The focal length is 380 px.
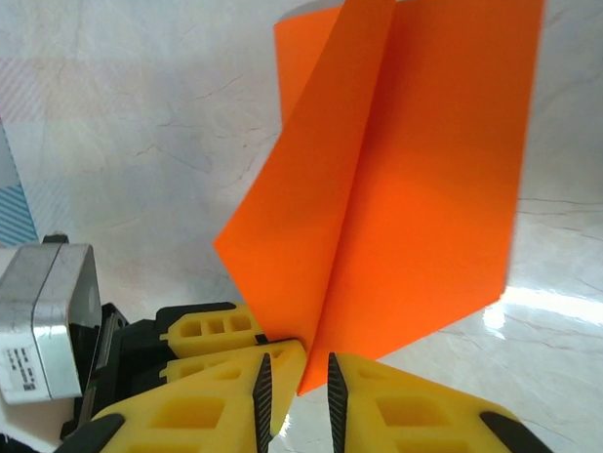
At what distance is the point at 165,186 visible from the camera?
0.263 metres

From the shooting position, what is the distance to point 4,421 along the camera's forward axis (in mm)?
126

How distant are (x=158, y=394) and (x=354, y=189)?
112 mm

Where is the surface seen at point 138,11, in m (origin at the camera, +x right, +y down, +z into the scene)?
(-0.098, -0.128, 0.225)

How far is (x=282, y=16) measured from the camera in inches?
6.34

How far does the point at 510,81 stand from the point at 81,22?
0.292m

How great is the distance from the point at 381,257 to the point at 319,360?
0.070 m

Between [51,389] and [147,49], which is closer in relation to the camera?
[51,389]

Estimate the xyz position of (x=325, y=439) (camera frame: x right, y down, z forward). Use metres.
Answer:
(0.014, 0.126, 0.224)

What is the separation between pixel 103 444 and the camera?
0.178 ft

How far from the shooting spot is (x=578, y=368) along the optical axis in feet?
0.417

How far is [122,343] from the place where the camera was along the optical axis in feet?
0.570

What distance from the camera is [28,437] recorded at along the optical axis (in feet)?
0.440

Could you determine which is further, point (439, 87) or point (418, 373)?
point (418, 373)

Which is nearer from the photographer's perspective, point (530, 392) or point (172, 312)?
point (530, 392)

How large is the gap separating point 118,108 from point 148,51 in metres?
0.062

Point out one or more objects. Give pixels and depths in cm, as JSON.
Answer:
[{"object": "plane", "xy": [405, 187], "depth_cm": 14.5}]

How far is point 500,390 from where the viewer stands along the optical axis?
14.7 centimetres
